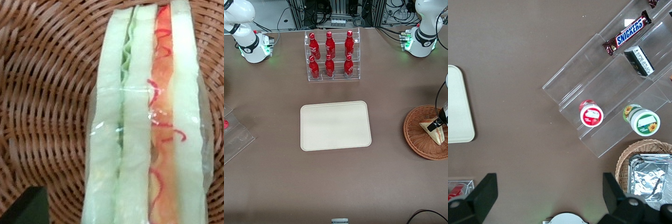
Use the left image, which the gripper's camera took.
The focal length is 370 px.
From where the picture was taken, the spot at pixel (74, 146) is about twenty-five centimetres away.
As the crow flies, the spot at pixel (1, 100) to the sandwich at (151, 156) is fourteen centimetres.
Measured point to point, the spot at pixel (74, 146) and the spot at pixel (120, 214) are twelve centimetres apart.
By my estimate, the sandwich at (151, 156) is fourteen centimetres from the camera.
Of the spot at pixel (120, 214) and the spot at pixel (33, 127), the one in front from the camera's view is the spot at pixel (120, 214).
The 3D distance between the spot at pixel (161, 0) and the spot at pixel (33, 127) comes to twelve centimetres.
